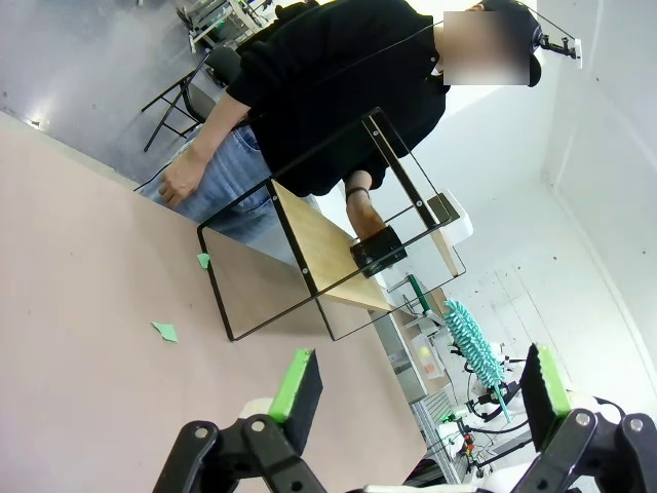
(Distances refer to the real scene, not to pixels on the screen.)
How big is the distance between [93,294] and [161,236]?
0.260 meters

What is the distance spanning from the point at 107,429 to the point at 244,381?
1.191 ft

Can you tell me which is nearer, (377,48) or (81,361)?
(81,361)

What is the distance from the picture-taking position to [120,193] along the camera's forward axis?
0.586 m

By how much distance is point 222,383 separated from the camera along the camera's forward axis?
23.15 inches

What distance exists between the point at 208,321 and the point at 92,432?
37.5 centimetres

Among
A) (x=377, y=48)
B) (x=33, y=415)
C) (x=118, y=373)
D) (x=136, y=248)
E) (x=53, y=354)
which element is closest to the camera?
(x=33, y=415)

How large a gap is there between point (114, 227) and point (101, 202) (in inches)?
1.84

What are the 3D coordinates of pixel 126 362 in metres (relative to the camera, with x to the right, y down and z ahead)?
(-0.252, 0.138, 0.405)

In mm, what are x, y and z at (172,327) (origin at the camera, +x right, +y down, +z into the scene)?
(-244, 118, 544)

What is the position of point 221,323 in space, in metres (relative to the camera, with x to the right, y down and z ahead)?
(-0.210, 0.140, 0.703)

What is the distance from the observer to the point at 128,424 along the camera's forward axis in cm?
34.8

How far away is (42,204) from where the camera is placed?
37.8 cm

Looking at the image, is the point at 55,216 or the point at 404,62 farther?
the point at 404,62

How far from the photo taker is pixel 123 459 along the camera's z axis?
30.8 centimetres

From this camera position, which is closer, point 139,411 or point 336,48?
point 139,411

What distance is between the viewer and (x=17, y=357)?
25.2 cm

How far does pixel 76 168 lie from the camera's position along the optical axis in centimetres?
48.0

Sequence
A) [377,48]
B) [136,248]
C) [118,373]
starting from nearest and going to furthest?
[118,373], [136,248], [377,48]

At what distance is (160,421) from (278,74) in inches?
25.89

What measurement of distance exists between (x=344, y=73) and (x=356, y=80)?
31 mm

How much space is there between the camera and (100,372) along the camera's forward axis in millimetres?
353

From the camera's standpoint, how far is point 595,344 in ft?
7.759
